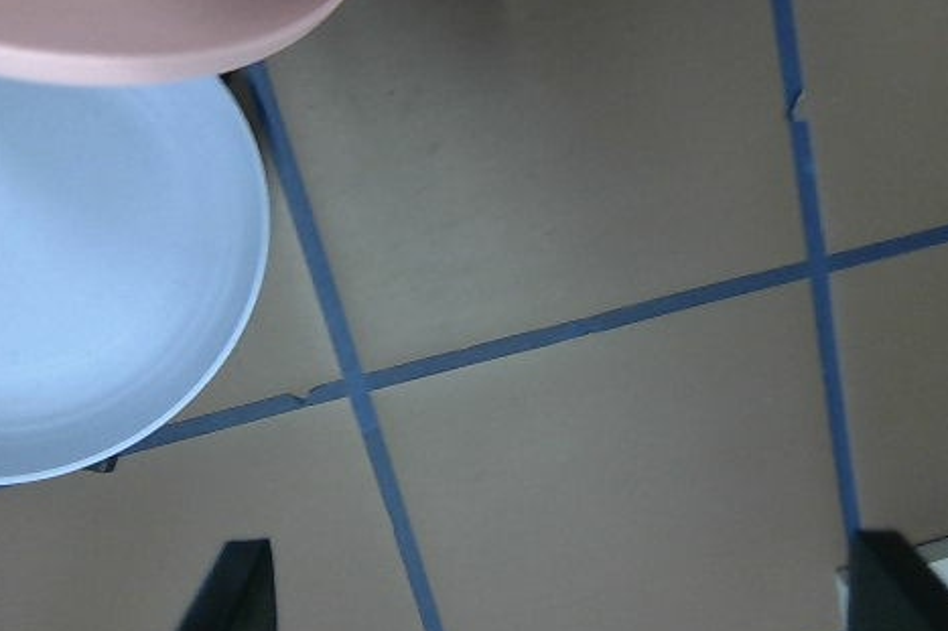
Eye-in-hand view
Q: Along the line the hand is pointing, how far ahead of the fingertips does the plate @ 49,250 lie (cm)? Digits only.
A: 25.0
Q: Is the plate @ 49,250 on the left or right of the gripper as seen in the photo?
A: left
